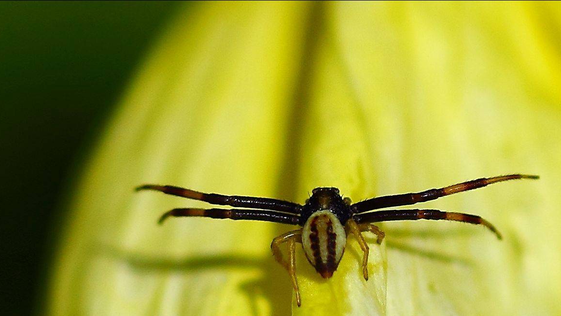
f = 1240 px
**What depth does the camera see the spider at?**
5.0 centimetres

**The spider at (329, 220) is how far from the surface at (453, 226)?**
0.5 centimetres

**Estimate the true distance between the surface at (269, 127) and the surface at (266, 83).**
0.2 centimetres

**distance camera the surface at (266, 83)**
5.0 centimetres

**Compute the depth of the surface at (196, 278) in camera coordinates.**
4.7 centimetres

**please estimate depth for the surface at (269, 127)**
4.9 centimetres

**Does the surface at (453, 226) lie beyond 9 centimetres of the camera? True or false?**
false

